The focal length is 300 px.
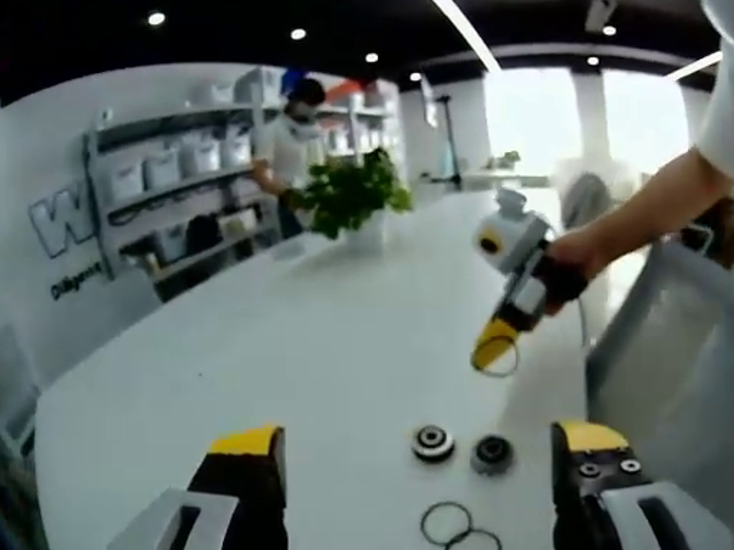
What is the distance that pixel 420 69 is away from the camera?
4.586 meters

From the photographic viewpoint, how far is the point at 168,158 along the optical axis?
171.0cm

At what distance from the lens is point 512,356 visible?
14.73 inches

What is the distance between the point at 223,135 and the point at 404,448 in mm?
3094

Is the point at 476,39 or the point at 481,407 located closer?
the point at 481,407

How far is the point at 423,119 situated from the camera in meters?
4.864

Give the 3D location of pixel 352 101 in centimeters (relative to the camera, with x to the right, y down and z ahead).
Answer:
(-24.5, -216.6, 338.8)

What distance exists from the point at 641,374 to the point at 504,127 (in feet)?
17.637

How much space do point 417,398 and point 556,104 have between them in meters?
5.483

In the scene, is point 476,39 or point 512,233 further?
point 476,39

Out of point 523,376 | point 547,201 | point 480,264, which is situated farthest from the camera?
point 547,201

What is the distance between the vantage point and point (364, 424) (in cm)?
32.6

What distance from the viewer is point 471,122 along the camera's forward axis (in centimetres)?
472.2

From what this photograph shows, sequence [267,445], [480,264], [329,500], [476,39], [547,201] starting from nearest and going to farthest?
[267,445], [329,500], [480,264], [547,201], [476,39]

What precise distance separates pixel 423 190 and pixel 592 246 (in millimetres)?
1908

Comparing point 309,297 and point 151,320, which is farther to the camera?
point 151,320

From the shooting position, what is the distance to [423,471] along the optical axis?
0.248 metres

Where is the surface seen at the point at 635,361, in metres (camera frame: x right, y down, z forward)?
(0.303, 0.098, 0.238)

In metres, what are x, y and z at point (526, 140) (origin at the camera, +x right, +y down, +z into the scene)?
(2.604, -2.336, 4.292)

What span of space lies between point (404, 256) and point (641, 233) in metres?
0.659

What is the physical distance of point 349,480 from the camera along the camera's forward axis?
25.5 centimetres

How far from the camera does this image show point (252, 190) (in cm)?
294.7

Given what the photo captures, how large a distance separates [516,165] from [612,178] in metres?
1.864
